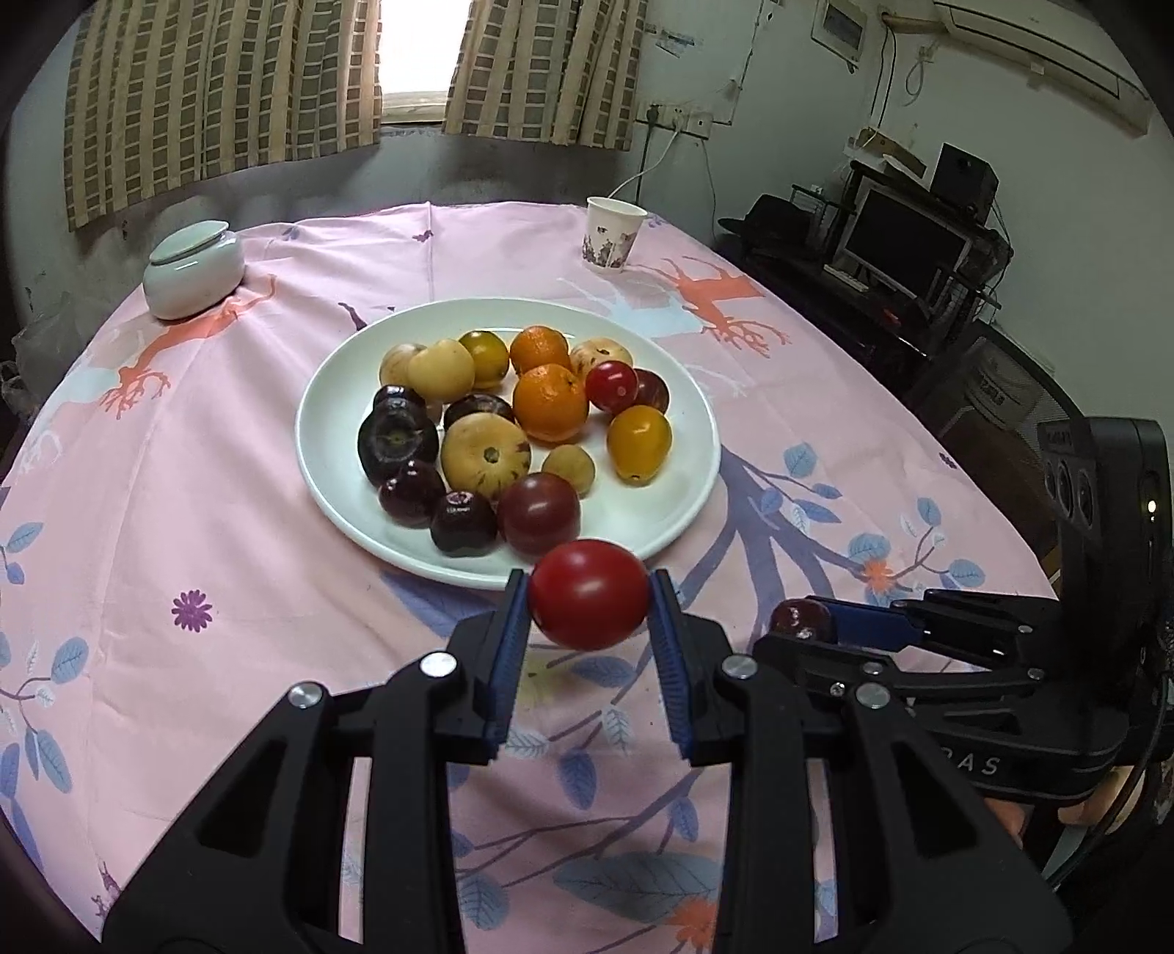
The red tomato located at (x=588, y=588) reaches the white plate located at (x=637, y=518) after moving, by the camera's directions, 0.027 m right, 0.002 m up and 0.136 m forward.
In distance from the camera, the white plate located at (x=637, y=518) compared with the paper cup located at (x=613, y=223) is closer.
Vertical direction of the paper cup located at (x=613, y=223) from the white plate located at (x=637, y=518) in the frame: up
